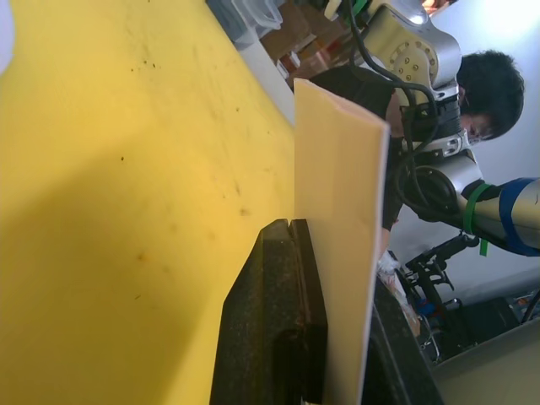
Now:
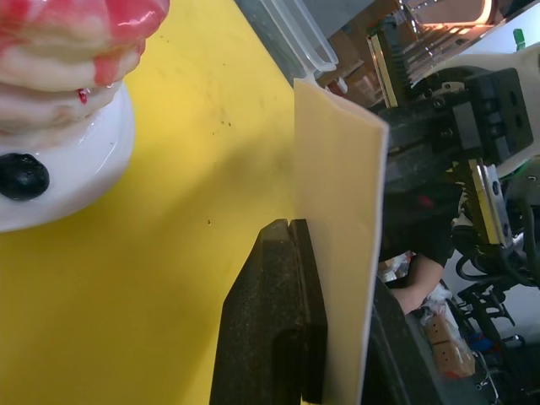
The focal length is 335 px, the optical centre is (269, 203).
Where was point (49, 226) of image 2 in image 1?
out of view
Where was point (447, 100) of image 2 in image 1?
moved
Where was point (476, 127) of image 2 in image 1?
moved
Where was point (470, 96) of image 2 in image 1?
moved
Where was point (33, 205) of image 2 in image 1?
out of view
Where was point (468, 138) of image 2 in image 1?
moved
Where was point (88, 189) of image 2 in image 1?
out of view
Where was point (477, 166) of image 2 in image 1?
moved
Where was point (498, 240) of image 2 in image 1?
moved
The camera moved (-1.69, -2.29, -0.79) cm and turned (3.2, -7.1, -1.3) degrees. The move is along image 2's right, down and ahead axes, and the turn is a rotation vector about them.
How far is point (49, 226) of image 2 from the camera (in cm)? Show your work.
Same point in image 1: out of view, so can't triangulate
Depth by eye: about 10.4 cm
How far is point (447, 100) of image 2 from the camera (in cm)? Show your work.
Same point in image 1: it moved, so can't triangulate
Depth by eye: about 12.9 cm
